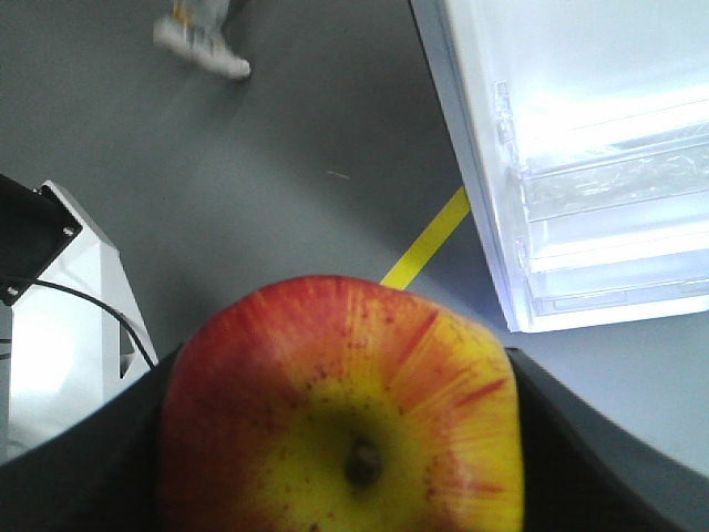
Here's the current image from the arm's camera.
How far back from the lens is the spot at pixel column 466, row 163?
Estimated at 1.6 feet.
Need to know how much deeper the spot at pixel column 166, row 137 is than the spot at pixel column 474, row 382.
5.1 feet behind.
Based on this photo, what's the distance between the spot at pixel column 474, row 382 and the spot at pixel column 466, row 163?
I get 1.4 feet.
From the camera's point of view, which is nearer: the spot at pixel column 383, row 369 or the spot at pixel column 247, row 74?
Looks like the spot at pixel column 383, row 369.
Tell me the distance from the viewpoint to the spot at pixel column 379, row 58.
Roughly 4.9 feet from the viewpoint.
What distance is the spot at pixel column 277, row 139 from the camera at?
About 4.9 feet.
